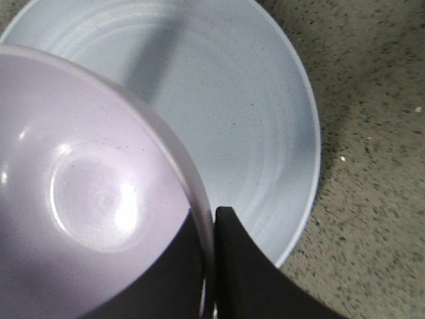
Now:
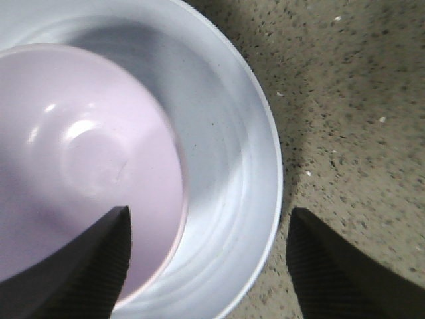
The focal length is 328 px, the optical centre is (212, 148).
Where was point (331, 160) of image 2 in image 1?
[366, 146]
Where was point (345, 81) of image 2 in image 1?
[383, 70]
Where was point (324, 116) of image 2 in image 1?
[361, 103]
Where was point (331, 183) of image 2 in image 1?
[364, 169]
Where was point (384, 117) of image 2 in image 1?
[420, 108]
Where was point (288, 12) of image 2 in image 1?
[330, 3]
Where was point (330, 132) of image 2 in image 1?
[366, 119]
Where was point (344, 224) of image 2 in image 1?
[376, 212]
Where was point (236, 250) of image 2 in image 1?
[268, 229]
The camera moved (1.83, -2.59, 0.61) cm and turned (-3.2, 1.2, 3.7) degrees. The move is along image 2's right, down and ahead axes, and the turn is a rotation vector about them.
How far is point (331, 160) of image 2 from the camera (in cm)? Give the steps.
Same point in image 1: (366, 146)
Lens distortion: small
With the camera's turn undone = (366, 146) rotated by (3.2, -1.2, -3.7) degrees = (357, 118)
Shift in y = 118 - 160 = -42 px
Pixels from centre = 118 - 148 = -30 px
Depth = (focal length * move down - pixels from centre * move ahead) / shift = (328 * (-2.59) - (-30) * 0.61) / (-42) = (-849.52 - (-18.3)) / (-42) = -831.22 / (-42) = 19.8 cm
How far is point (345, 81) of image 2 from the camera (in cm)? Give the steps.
Same point in image 1: (383, 70)
Lens distortion: small
With the camera's turn undone = (383, 70) rotated by (3.2, -1.2, -3.7) degrees = (371, 41)
Shift in y = 41 - 81 = -40 px
Pixels from centre = 41 - 148 = -107 px
Depth = (focal length * move down - pixels from centre * move ahead) / shift = (328 * (-2.59) - (-107) * 0.61) / (-40) = (-849.52 - (-65.27)) / (-40) = -784.25 / (-40) = 19.6 cm
